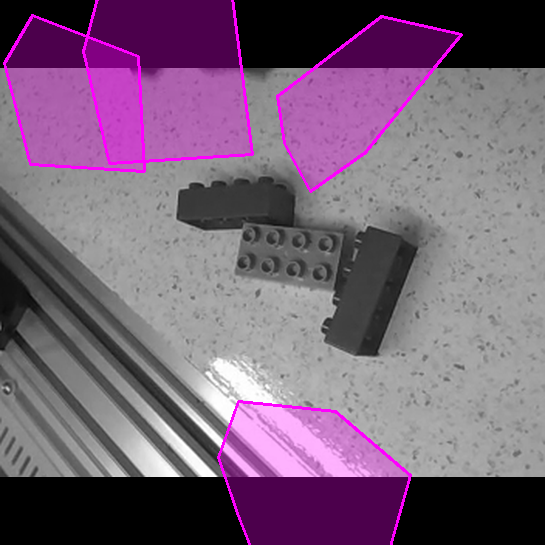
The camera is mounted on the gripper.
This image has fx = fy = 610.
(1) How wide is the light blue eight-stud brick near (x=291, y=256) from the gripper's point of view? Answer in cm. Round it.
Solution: 3 cm
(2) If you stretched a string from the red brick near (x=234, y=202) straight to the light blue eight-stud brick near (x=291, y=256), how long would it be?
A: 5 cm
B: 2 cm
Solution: A
